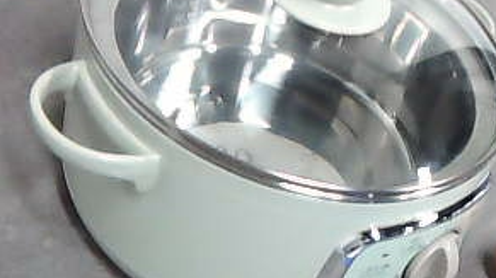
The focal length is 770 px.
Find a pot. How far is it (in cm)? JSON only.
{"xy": [288, 106], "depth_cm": 53.4}
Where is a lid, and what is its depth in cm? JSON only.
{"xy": [224, 55], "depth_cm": 50.9}
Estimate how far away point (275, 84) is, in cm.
52.4
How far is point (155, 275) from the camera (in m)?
0.41
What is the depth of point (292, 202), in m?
0.34
